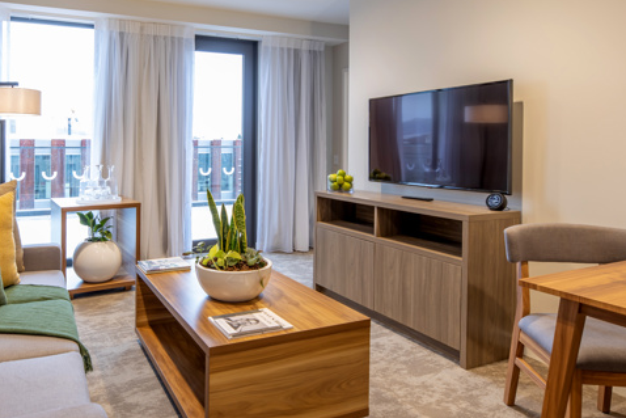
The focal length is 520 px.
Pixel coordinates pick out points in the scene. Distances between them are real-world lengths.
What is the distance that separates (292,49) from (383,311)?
328cm

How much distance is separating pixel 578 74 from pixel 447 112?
2.43 ft

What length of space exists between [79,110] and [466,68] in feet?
10.8

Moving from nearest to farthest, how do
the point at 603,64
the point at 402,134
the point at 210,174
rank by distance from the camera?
the point at 603,64, the point at 402,134, the point at 210,174

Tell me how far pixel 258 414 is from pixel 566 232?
4.90 feet

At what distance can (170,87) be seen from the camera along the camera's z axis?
194 inches

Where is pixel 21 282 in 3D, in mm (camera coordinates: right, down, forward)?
(-1512, 381, 2547)

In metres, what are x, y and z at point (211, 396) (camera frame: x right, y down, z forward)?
(-0.35, 0.64, 1.72)

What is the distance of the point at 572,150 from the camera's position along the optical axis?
9.40ft

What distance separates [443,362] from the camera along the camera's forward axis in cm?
289

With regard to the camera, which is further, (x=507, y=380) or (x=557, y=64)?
(x=557, y=64)

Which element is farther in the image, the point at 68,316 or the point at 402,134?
the point at 402,134

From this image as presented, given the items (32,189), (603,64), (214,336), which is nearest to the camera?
(214,336)

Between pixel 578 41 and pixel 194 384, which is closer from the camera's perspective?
pixel 194 384

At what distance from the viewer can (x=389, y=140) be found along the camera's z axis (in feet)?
12.7

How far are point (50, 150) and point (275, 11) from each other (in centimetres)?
253

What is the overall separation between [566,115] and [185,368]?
2.31 m

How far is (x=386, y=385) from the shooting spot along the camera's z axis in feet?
8.36

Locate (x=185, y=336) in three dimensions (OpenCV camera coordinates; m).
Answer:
(-0.69, 0.68, 2.71)

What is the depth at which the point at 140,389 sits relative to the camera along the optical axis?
234 cm

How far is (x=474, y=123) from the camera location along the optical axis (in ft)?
10.4

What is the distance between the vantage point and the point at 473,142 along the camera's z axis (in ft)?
10.5

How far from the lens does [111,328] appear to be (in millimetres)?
3129
